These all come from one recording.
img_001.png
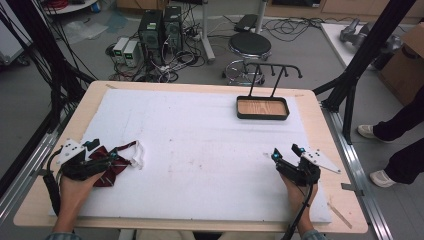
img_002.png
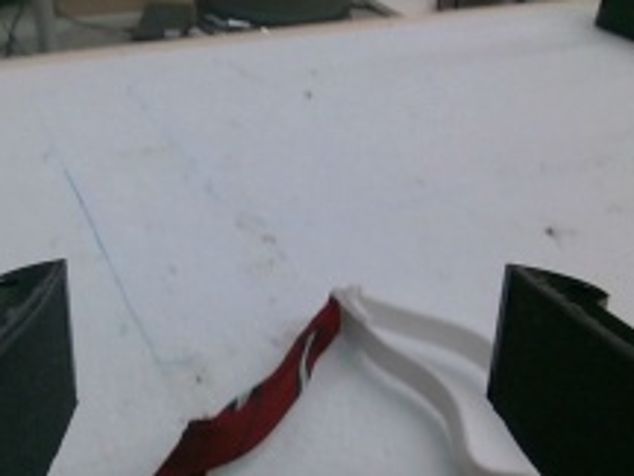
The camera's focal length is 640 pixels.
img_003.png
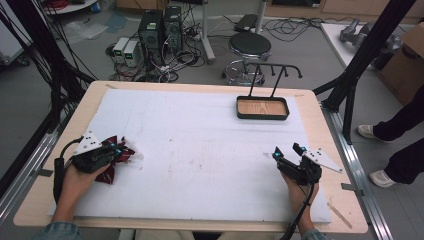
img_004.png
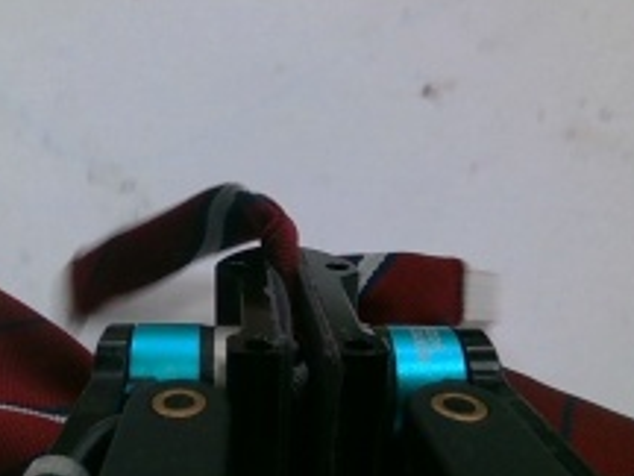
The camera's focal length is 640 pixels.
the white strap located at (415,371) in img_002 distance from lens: 19.3 cm
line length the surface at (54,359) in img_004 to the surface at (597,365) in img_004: 13.0 cm
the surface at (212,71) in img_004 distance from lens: 26.0 cm
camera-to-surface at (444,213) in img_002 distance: 28.0 cm
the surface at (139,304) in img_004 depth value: 17.6 cm
